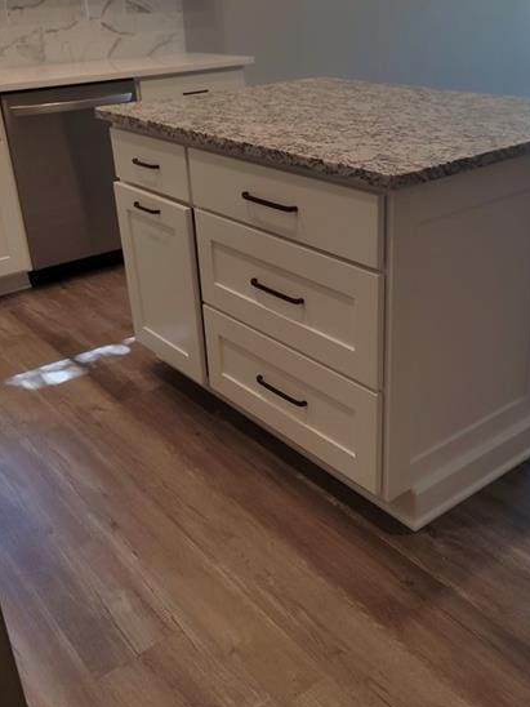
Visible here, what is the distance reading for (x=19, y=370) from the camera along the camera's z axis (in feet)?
8.65

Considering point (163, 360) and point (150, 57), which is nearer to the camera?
point (163, 360)

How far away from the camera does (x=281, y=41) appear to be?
4215mm

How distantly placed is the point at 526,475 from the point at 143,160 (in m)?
1.37

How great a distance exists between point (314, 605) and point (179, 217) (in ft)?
3.47

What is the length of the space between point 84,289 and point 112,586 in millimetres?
1870

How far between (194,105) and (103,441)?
1.02 metres

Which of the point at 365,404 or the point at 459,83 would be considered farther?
the point at 459,83

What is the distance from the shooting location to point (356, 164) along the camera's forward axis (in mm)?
1362

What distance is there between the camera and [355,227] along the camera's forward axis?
144 cm

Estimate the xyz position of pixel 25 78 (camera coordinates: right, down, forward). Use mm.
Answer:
(-975, -1122, 2999)

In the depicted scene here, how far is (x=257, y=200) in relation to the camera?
66.4 inches

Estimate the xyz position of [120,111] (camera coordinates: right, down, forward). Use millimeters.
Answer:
(-414, -695, 2105)

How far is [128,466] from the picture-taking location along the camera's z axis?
2.08 meters

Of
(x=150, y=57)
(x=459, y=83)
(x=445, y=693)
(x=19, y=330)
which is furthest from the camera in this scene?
(x=459, y=83)

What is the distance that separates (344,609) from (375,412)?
42 cm

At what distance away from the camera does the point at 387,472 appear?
5.41 ft

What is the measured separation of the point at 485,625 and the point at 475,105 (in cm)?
128

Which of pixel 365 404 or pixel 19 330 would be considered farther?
pixel 19 330

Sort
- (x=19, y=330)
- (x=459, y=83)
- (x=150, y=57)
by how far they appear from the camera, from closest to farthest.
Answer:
1. (x=19, y=330)
2. (x=150, y=57)
3. (x=459, y=83)

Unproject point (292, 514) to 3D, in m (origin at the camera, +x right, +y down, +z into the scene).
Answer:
(0.07, 0.40, 1.86)

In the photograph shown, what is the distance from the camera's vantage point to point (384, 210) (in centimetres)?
137

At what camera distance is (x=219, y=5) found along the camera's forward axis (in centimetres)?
394
